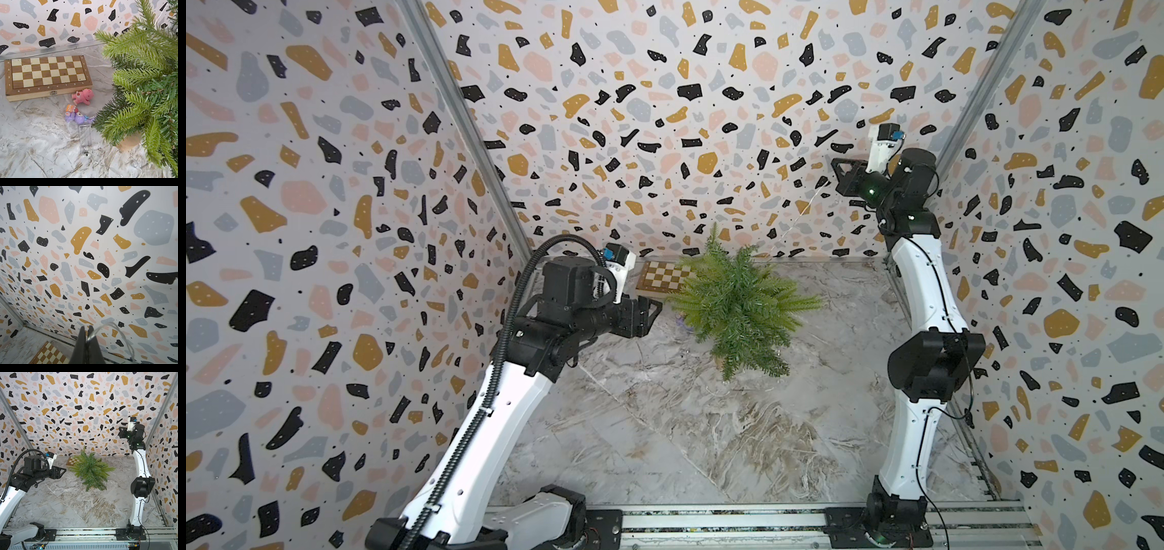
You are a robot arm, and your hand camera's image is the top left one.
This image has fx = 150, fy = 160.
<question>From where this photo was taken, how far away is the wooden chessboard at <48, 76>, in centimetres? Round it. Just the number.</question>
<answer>46</answer>
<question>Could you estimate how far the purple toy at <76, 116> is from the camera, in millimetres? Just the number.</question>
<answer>429</answer>
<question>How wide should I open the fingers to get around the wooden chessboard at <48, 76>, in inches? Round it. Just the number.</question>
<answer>5</answer>
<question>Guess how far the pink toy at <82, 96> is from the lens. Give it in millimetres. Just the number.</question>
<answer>467</answer>
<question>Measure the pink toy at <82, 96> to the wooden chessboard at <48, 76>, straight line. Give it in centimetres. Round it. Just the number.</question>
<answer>12</answer>
